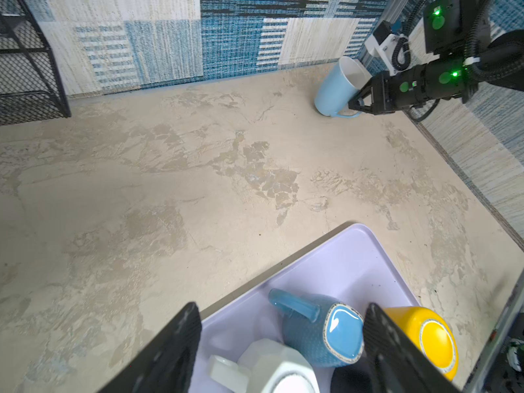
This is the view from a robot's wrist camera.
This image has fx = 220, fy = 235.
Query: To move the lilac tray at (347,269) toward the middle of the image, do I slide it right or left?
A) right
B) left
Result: B
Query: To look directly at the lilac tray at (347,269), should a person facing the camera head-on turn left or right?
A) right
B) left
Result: B
